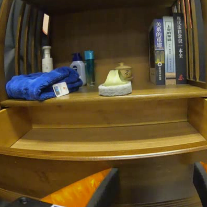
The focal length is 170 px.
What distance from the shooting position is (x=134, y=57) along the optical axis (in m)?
0.69

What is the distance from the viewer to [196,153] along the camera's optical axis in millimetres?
125

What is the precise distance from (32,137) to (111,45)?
50.8 cm

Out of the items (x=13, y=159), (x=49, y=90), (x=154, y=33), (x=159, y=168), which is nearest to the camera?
(x=159, y=168)

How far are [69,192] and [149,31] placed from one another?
26.76 inches

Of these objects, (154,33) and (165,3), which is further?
(165,3)

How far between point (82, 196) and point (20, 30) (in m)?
0.58

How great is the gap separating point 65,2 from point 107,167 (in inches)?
26.42

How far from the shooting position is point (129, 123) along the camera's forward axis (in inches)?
18.95

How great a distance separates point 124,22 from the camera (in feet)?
2.16

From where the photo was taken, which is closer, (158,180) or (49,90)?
(158,180)

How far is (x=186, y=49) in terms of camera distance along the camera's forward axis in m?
0.47

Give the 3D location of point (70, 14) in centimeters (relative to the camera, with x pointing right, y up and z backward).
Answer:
(-18.3, 45.4, -67.8)

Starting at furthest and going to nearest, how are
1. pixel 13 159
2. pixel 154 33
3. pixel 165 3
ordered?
pixel 165 3
pixel 154 33
pixel 13 159

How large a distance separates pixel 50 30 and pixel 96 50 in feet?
0.83

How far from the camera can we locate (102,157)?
13.8cm

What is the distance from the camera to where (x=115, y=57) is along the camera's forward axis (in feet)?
2.30

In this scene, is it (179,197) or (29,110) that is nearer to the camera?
(179,197)

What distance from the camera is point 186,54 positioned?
0.48 m

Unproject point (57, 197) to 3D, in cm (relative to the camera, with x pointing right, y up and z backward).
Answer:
(-3.6, -7.0, -9.6)

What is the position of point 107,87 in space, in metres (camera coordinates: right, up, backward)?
(0.007, 0.041, -0.376)

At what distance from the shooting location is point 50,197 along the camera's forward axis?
94 mm

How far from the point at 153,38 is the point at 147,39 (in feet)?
0.58
